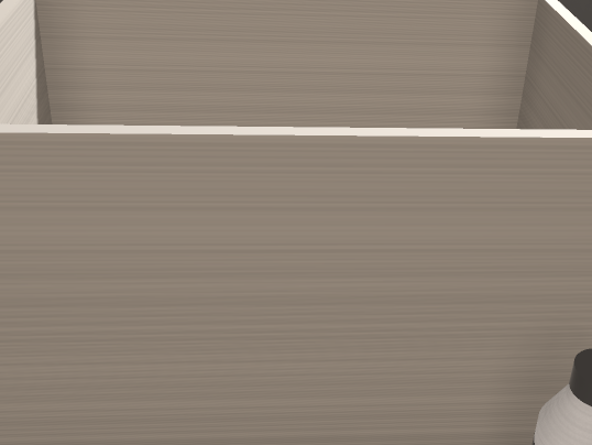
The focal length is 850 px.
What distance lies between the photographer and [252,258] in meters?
0.425

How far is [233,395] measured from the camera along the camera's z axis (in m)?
0.470

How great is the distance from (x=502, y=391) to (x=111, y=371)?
217mm

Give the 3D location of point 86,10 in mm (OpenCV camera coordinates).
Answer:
(-149, -151, 611)

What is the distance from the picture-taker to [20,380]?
0.458 m

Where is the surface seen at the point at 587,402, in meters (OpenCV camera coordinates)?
(0.137, 0.085, 0.395)

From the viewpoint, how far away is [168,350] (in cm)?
45.2

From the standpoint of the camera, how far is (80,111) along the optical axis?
0.650 m

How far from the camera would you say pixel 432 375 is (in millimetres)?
468

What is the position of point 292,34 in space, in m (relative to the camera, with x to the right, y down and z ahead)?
(-0.003, -0.138, 0.625)

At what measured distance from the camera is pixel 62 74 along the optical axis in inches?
24.98

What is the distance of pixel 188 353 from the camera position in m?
0.454

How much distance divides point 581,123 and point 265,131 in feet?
0.791

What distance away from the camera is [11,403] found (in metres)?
0.466
